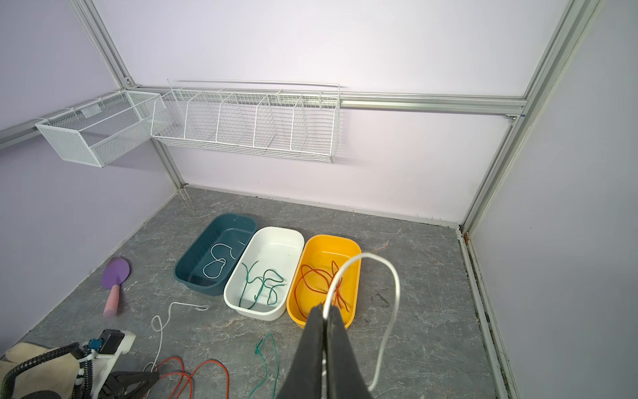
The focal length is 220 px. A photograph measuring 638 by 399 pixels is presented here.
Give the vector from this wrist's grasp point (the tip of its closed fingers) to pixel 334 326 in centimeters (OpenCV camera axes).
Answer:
(0.5, -0.6, -1.5)

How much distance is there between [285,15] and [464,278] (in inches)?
31.55

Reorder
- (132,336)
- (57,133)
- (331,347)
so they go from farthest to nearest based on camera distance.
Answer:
(57,133) > (132,336) > (331,347)

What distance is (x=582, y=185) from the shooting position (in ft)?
1.26

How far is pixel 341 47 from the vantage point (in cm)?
56.2

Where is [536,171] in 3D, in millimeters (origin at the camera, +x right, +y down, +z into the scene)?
(476, -42, 499)

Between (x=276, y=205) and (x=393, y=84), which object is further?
(x=276, y=205)

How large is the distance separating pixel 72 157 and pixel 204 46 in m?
0.46

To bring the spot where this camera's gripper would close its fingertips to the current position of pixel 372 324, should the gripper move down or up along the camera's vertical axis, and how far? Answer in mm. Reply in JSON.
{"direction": "down", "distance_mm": 254}

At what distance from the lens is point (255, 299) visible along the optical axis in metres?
0.60

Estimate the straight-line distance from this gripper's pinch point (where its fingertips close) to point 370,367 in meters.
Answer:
0.51

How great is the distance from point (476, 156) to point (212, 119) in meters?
0.85

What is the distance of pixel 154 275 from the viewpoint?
676mm

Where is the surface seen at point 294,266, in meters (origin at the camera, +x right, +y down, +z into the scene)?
(-0.083, 0.210, 0.673)

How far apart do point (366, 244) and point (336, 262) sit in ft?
0.40

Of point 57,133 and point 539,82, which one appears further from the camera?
point 57,133

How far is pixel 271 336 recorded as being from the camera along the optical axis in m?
0.54

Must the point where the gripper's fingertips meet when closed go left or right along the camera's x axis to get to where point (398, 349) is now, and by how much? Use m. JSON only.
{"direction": "right", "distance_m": 0.175}

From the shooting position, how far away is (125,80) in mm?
759

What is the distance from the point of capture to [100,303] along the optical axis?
62.1 centimetres

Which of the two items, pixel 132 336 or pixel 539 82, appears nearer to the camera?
pixel 132 336

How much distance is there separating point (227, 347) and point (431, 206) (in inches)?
28.48

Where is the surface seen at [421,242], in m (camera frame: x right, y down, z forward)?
(0.319, 0.154, 0.724)

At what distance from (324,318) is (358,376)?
28 millimetres

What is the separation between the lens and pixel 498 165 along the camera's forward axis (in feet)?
2.03

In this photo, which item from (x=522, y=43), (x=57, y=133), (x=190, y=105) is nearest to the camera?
(x=522, y=43)

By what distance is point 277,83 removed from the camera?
653 mm
